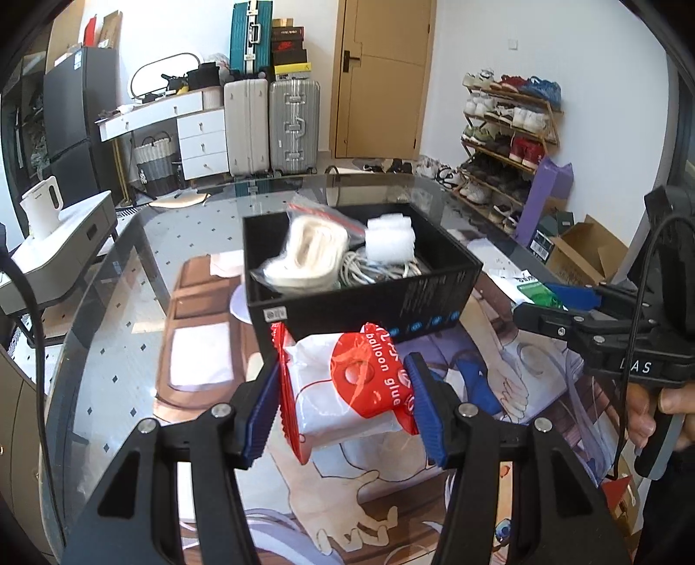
Question: What's the camera depth reading for pixel x=471, y=272? Tell me briefly.
Answer: Roughly 19 cm.

Question: Which is the far one, pixel x=416, y=475 or pixel x=372, y=158? Tell me briefly.
Answer: Pixel x=372, y=158 is deeper.

Question: What is the distance between the camera and pixel x=213, y=118? Tell me briefly.
Answer: 136 cm, roughly.

Question: How far does pixel x=294, y=139 lie from the point of view of this shot? Tell me briefly.
Answer: I'd say 161 cm.

Question: Depth of pixel x=425, y=281 from the viewer? Tell me briefly.
Answer: The camera is 18 cm from pixel x=425, y=281.

